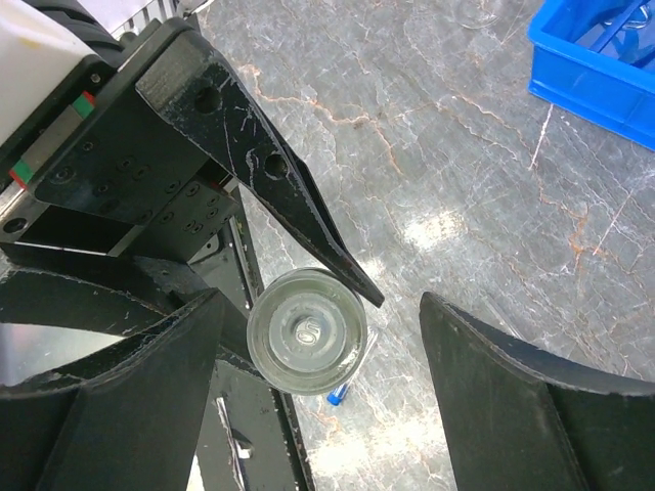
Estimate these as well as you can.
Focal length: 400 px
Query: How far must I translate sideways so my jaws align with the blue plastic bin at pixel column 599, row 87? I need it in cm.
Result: Right: 20.7 centimetres.
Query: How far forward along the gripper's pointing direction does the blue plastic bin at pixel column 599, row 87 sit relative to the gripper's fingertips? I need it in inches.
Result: 7.9 inches.
